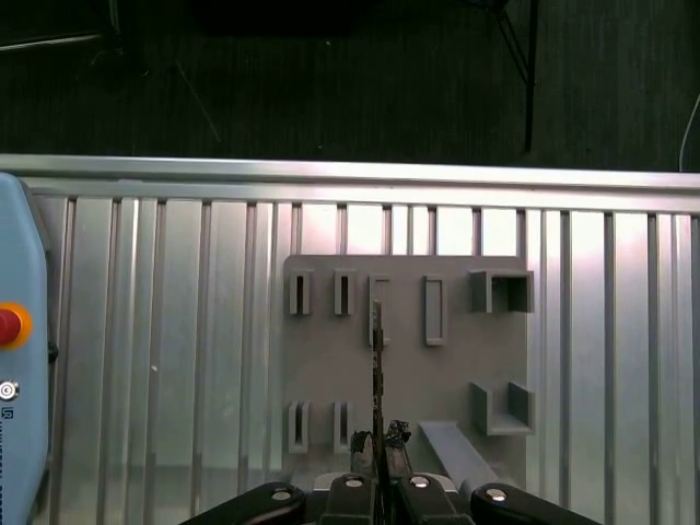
The distance between the lens and the pendant @ column 21, row 416 is 33.1 cm.
In camera coordinates, the fixture plate @ column 439, row 373 has a depth of 36.6 cm.
Of pixel column 205, row 77 and pixel column 488, row 352, the one nearer the lens is pixel column 488, row 352.
